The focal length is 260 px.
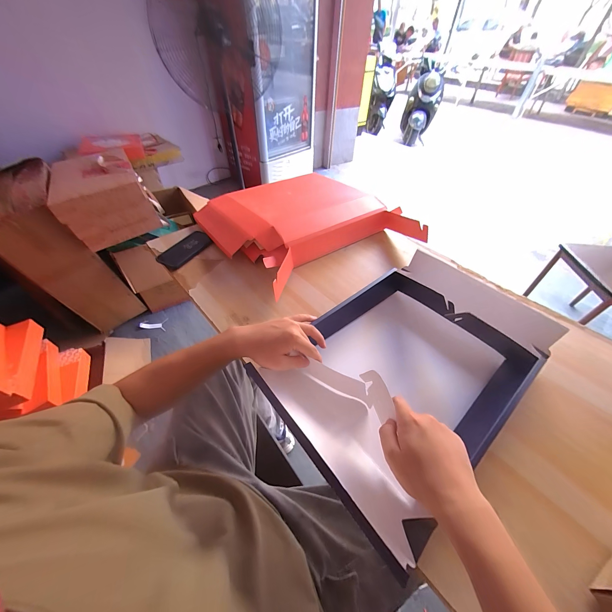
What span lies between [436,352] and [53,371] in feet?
4.88

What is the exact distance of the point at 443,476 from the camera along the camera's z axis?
283 millimetres

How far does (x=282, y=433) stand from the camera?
103.0 centimetres

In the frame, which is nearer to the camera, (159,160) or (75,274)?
(75,274)

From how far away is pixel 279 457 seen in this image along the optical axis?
2.278 ft

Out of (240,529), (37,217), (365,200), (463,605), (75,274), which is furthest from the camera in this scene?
(75,274)

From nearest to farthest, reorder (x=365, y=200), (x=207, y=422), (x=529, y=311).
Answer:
(x=529, y=311) < (x=207, y=422) < (x=365, y=200)

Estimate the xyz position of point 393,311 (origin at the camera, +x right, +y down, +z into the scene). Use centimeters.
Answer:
(20.6, 1.3, 61.8)

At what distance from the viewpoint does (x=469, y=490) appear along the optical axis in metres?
0.27

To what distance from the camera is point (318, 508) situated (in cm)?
52.6

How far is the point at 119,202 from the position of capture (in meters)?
1.12

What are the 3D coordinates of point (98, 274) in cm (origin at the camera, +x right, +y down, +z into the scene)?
(-102.3, -15.7, 129.3)

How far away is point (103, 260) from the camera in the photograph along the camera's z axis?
1266mm

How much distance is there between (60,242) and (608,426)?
5.793ft

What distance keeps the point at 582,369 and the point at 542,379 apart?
0.08 meters

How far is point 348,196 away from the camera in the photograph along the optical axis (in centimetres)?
86.3

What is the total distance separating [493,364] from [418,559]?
35.6 cm

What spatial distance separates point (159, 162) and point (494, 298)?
2497 millimetres

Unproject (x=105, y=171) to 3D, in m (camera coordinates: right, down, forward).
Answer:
(-0.914, -0.613, 1.197)

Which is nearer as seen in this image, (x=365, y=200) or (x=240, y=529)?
(x=240, y=529)

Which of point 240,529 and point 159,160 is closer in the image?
point 240,529

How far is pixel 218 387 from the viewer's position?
68.0 centimetres

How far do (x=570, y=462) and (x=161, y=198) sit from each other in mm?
2103
